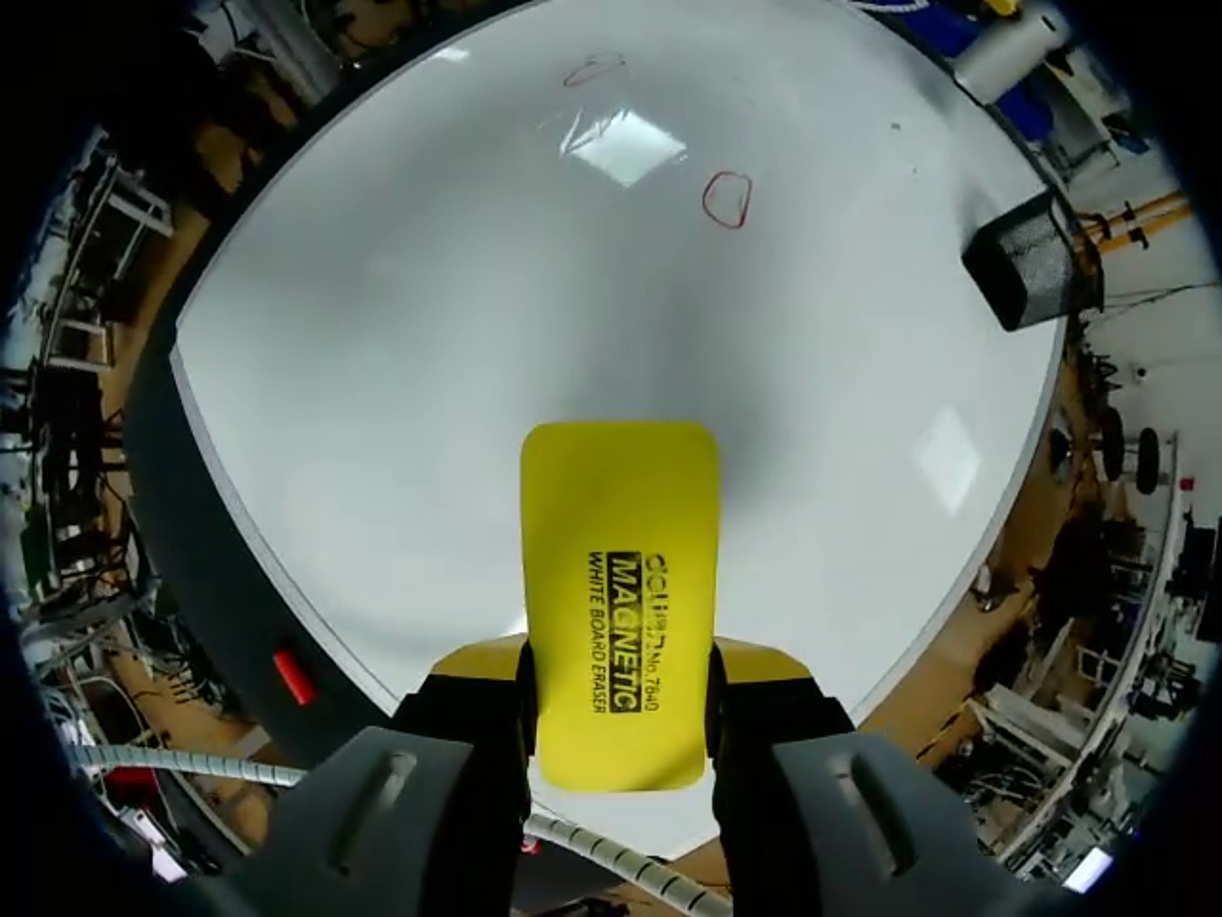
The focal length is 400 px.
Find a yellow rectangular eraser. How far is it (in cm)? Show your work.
Pixel: (617, 495)
Endpoints: (527, 606), (713, 606)
Span in pixels = 713 - 527 = 186 px
Actual span: about 4.3 cm
Distance = focal length * actual span / span in pixels = 400 * 4.3 / 186 = 9.2 cm
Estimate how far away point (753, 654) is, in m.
0.09
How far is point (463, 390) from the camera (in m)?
0.18
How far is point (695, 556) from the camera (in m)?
0.09
